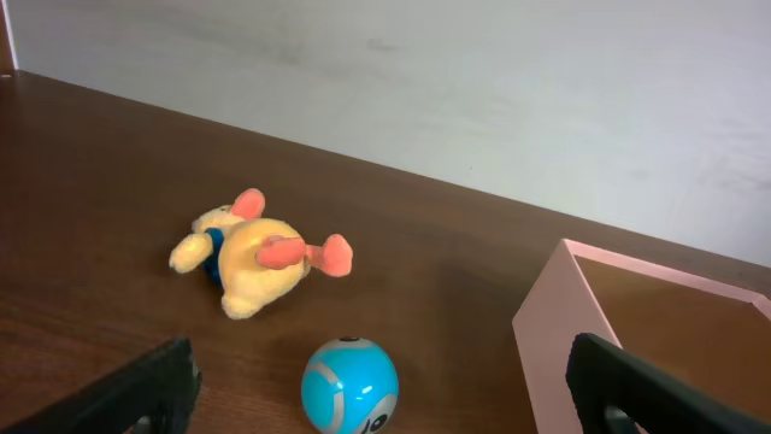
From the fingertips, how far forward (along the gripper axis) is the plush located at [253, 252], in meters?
Approx. 0.167 meters
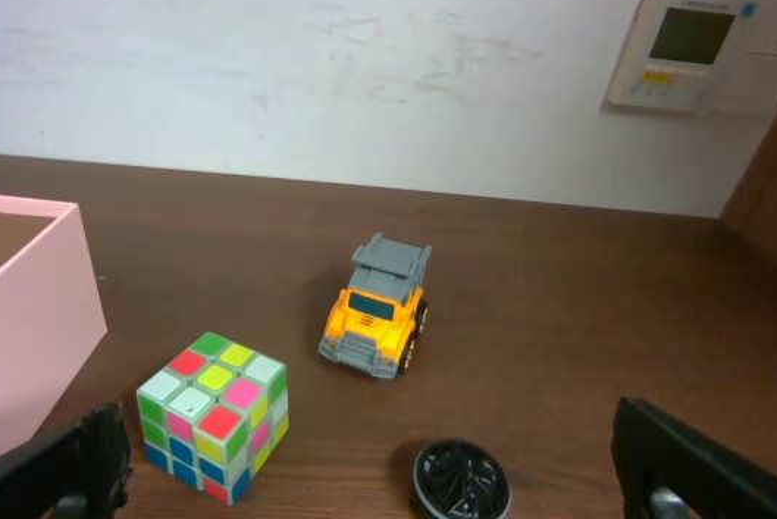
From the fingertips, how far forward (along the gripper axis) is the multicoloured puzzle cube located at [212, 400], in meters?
Approx. 0.113 meters
